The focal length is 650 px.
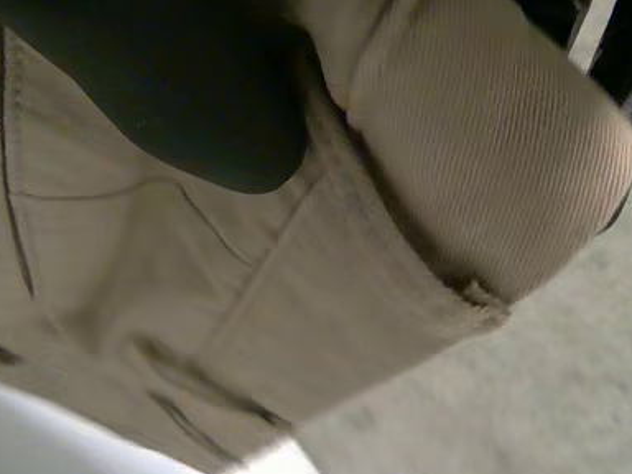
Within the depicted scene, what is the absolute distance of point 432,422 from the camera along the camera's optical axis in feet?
2.066

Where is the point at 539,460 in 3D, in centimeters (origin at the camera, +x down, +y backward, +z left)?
(20.7, -58.8, -20.6)

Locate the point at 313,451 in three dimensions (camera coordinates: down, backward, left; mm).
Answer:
(220, -675, 1)

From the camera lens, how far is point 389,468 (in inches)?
25.37

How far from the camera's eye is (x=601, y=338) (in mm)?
571

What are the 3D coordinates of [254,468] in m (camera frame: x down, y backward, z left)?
(0.211, -0.605, 0.055)

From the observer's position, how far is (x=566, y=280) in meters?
0.584

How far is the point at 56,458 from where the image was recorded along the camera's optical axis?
1.461 feet

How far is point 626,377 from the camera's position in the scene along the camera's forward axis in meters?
0.561

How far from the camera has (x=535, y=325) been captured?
594 mm

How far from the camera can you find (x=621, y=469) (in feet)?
1.835

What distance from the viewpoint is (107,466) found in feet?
1.560
